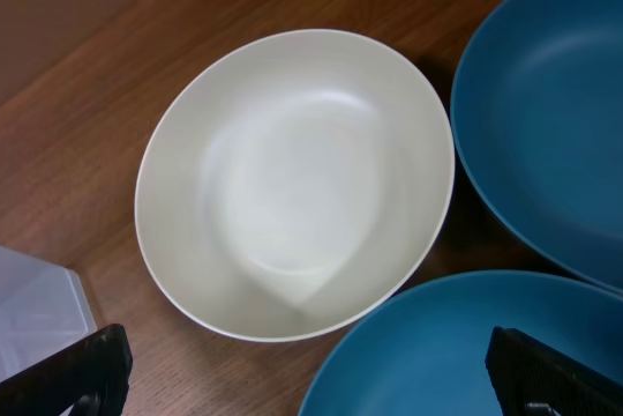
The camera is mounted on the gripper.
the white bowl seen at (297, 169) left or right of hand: left
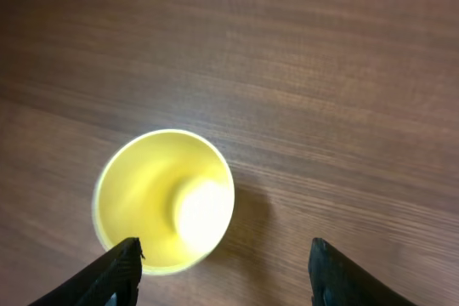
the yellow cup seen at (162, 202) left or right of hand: left
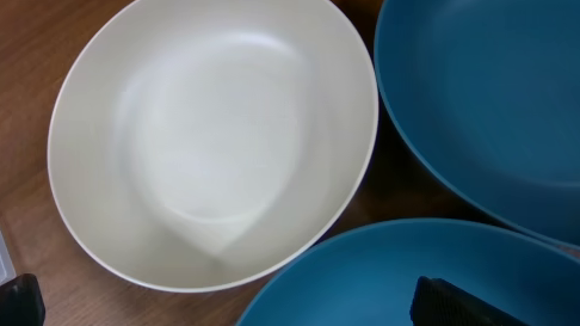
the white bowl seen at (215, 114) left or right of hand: left
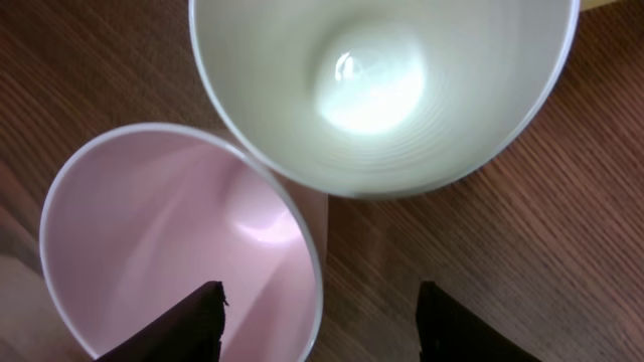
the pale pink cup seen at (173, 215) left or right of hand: left
